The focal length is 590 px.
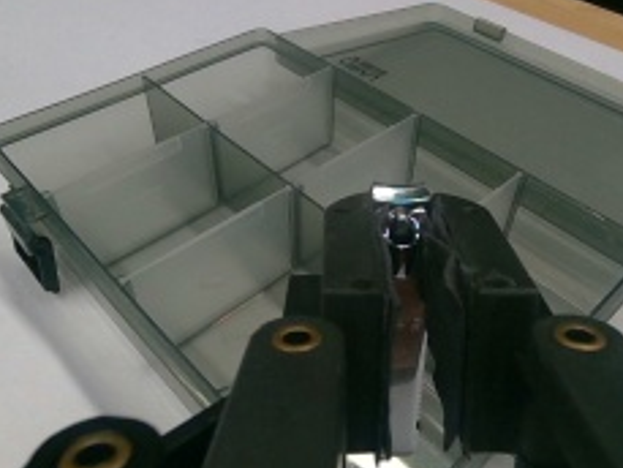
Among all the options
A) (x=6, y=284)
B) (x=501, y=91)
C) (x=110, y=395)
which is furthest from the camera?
(x=501, y=91)

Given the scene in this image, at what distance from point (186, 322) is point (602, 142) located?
0.212 meters

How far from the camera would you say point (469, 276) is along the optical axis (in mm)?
79

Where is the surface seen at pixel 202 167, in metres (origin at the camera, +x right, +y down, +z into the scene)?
(-0.042, -0.026, 0.232)

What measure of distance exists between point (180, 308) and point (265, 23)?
0.238 meters

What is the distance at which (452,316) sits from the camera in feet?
0.267

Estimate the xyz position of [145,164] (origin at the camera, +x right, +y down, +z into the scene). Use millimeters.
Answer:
(-59, -25, 214)

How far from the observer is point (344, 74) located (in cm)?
24.8

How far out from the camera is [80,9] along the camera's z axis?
382mm

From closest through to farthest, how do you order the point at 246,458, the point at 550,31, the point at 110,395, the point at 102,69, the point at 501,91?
the point at 246,458 → the point at 110,395 → the point at 501,91 → the point at 102,69 → the point at 550,31

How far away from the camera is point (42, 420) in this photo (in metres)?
0.187

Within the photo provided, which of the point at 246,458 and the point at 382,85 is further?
the point at 382,85

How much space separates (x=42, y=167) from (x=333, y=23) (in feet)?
0.689

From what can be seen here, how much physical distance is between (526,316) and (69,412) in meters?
0.159

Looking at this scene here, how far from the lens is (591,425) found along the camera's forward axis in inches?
2.17

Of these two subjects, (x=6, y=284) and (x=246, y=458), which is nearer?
(x=246, y=458)

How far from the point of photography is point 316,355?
6.8cm

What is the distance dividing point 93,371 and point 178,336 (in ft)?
0.094

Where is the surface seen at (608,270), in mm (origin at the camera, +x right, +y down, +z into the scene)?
(101, 13, 196)

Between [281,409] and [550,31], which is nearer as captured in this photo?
[281,409]

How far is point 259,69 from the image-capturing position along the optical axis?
279 millimetres

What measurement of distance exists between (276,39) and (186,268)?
0.446ft

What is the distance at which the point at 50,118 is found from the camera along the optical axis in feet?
0.756
